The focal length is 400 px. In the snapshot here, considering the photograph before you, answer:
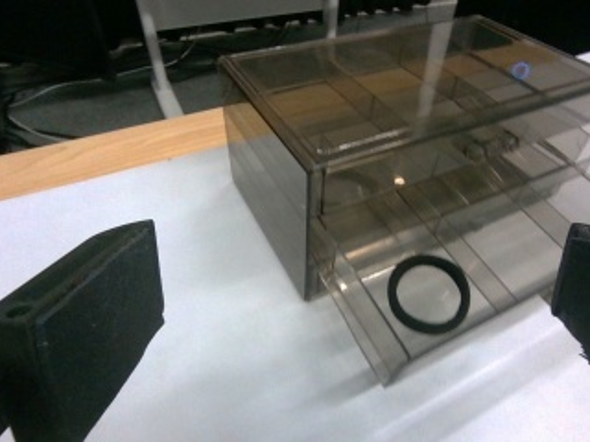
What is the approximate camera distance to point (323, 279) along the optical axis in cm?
22.1

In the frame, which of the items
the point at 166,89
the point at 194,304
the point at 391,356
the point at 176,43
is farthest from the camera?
the point at 176,43

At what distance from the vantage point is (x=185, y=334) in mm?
237

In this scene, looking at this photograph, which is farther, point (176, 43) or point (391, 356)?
point (176, 43)

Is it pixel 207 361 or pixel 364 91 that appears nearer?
pixel 207 361

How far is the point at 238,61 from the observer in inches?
10.19

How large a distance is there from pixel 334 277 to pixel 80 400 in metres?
0.15

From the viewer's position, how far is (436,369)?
22.0 centimetres

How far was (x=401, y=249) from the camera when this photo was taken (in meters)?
0.25

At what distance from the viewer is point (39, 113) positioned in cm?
163.3

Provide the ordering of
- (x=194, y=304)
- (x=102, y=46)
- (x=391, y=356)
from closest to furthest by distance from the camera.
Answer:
(x=391, y=356)
(x=194, y=304)
(x=102, y=46)

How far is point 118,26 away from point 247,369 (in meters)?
1.92

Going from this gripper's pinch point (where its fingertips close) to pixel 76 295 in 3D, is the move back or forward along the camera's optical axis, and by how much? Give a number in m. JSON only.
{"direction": "back", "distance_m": 0.048}

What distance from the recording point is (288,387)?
0.704ft

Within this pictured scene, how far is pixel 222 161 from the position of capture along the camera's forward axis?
35.0cm

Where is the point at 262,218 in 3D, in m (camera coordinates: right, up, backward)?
(-0.022, 0.002, -0.279)

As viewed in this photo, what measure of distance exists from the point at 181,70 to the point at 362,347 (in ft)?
6.33

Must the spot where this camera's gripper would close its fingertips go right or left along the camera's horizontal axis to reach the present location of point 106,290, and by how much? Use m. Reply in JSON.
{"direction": "left", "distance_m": 0.049}

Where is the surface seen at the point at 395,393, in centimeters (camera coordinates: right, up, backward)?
(5.4, -9.3, -21.2)

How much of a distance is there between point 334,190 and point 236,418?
4.94 inches

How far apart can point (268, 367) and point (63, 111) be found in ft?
5.81

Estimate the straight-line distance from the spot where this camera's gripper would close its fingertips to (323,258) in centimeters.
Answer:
10.0

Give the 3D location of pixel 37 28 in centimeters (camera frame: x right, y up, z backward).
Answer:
(-89.0, 66.9, -143.6)

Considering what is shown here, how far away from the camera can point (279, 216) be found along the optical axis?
9.44 inches

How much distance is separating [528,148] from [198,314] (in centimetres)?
24.9

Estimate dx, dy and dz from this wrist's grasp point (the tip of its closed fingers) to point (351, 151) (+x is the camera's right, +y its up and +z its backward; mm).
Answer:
(10, 40, -74)

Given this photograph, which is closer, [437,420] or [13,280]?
[437,420]
